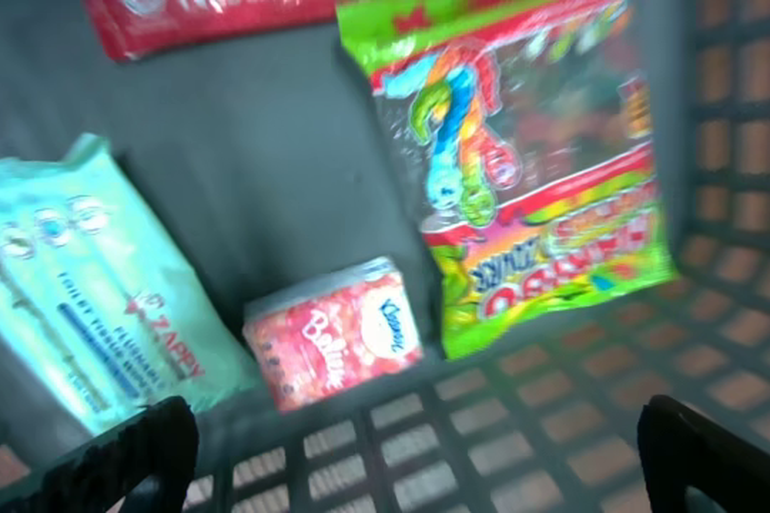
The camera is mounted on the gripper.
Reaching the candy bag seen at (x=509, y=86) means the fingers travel 0.037 m right, 0.052 m up and 0.135 m forward.
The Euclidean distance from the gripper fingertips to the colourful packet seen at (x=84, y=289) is 0.153 m.
